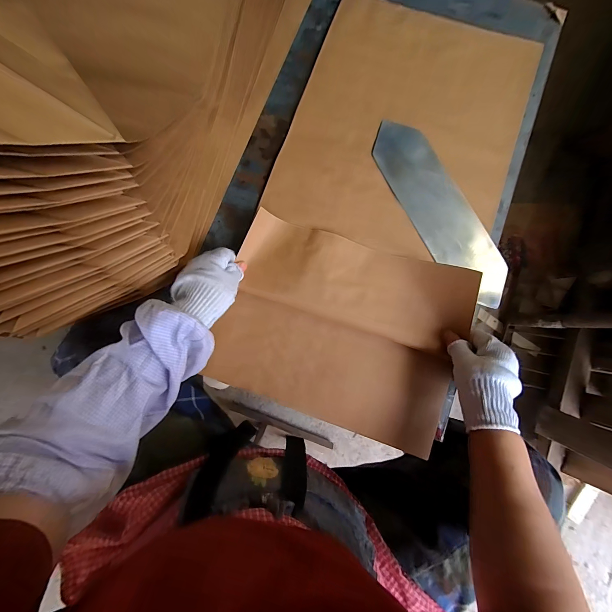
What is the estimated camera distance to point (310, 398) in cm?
41.8

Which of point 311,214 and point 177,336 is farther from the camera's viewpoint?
point 311,214

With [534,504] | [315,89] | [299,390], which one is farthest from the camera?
[315,89]

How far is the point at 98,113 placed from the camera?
10.54 inches

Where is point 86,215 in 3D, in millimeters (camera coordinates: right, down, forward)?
(-234, -96, 301)

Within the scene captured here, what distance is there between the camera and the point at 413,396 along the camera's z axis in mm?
415

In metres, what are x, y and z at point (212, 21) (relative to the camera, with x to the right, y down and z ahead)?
(-0.153, -0.467, 0.465)

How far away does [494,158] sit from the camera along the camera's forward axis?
481mm

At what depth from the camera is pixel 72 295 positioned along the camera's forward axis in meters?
0.343

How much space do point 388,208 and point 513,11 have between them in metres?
0.453

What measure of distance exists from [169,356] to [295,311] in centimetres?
17.7

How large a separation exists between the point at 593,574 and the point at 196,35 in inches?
64.10

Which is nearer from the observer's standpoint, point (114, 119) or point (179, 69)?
point (114, 119)

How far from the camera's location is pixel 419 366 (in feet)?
1.358

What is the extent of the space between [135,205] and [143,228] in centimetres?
3.3

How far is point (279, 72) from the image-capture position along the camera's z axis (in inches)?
19.52

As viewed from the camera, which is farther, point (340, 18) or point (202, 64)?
point (340, 18)

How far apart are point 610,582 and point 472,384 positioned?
1.092 m

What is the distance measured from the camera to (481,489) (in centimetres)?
31.8

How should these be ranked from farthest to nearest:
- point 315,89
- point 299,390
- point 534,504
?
point 315,89
point 299,390
point 534,504

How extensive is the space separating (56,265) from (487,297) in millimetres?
578

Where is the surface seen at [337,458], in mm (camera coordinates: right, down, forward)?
(93, 450, 837)

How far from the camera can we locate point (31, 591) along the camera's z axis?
0.197m
